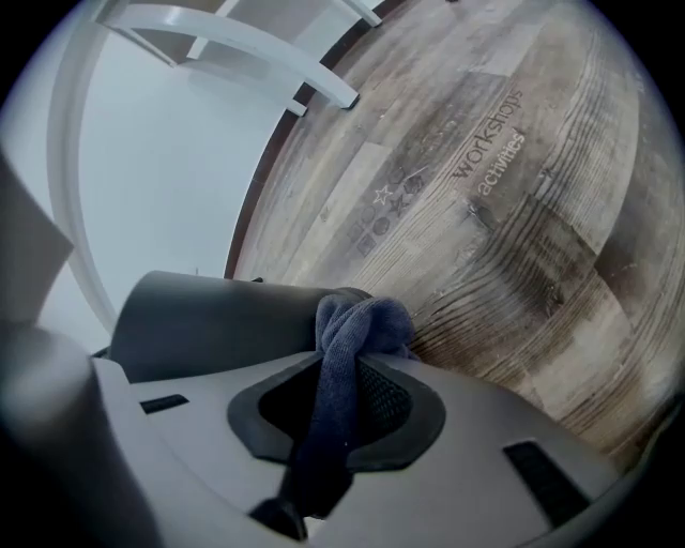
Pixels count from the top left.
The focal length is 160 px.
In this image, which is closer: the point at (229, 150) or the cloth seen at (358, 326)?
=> The cloth seen at (358, 326) is closest.
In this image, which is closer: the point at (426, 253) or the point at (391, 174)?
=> The point at (426, 253) is closest.
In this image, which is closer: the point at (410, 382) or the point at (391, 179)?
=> The point at (410, 382) is closest.
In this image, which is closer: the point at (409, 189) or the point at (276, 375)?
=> The point at (276, 375) is closest.
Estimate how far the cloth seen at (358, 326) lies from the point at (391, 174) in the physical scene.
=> Around 24.3 centimeters.
